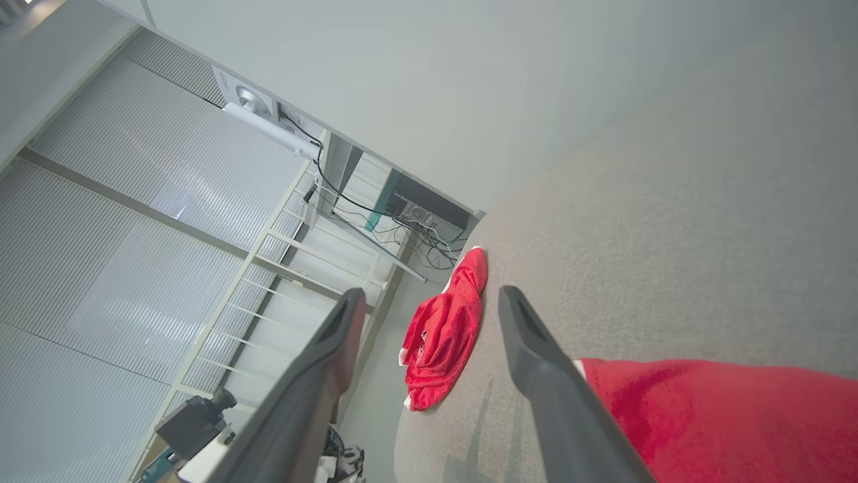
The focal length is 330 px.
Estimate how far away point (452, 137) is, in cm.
85.3
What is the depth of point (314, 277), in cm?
243.4
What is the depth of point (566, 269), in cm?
30.8
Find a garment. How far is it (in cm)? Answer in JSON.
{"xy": [445, 323], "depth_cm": 41.3}
